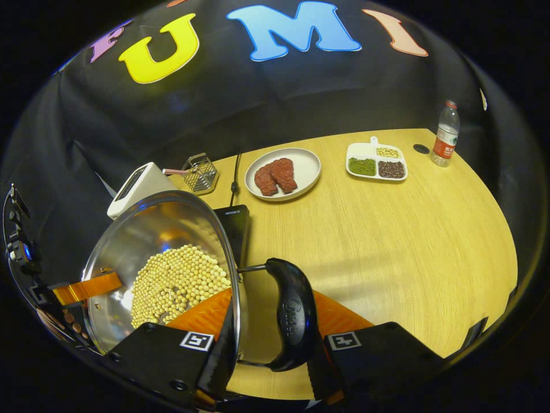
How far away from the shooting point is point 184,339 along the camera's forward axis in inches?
2.16

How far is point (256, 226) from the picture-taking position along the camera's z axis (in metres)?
0.415

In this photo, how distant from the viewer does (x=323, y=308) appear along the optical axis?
0.311 ft

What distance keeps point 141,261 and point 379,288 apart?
0.377m

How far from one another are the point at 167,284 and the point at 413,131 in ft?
2.766

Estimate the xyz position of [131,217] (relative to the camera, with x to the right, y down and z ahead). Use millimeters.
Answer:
(-194, 16, 194)

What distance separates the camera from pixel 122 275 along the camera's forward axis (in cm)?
18.5

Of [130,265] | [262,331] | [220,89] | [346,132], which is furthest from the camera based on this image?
[346,132]

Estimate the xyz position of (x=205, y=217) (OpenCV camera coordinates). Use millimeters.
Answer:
(-61, 10, 155)

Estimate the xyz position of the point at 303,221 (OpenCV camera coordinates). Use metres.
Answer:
(0.061, 0.035, 0.389)

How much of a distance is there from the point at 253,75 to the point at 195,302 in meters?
0.626

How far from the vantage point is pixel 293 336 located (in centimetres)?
7.1

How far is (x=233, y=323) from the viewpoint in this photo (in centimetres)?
8.2

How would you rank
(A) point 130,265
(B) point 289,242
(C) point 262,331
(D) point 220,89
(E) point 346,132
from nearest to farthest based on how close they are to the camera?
(A) point 130,265, (C) point 262,331, (B) point 289,242, (D) point 220,89, (E) point 346,132

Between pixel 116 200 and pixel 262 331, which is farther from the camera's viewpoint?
pixel 116 200

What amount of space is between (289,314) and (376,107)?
2.281 feet

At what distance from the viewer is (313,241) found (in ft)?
1.139

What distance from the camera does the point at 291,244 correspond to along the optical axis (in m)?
0.358

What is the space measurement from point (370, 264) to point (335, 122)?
52.2cm

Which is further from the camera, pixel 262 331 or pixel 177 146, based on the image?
pixel 177 146

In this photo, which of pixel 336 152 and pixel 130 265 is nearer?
pixel 130 265

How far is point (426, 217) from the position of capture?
0.290 metres

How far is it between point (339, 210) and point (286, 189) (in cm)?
13.9
